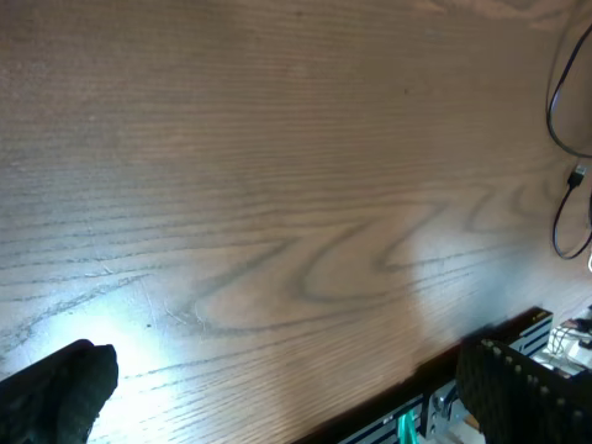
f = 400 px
Looking through the camera, the spot at (x=352, y=94) is about 32 cm away.
In this image, the depth of the spot at (x=270, y=176) is roughly 29 cm.
Measured point to point, the spot at (x=270, y=176) and the spot at (x=382, y=249) are 15 cm apart.
The estimated depth of the spot at (x=64, y=51) from the camera is 20 cm.
The 3D distance between the spot at (x=64, y=51) and the spot at (x=352, y=94) comes to 20 cm.
The distance between the lens and the spot at (x=10, y=127) is 20 cm.
As for the spot at (x=382, y=249) and the spot at (x=21, y=368), the farther away is the spot at (x=382, y=249).
